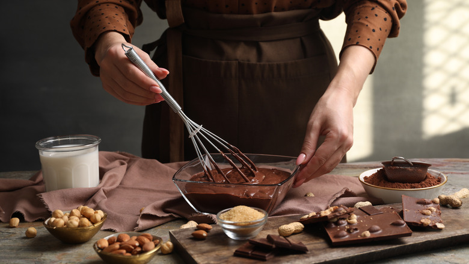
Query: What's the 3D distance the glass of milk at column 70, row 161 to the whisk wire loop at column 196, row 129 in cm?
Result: about 19.1 cm
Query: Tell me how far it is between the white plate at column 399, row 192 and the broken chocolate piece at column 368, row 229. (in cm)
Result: about 14.0 cm
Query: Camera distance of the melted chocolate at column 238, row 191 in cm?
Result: about 87.7 cm
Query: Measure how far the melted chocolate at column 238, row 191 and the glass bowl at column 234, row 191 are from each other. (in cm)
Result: about 0.6 cm
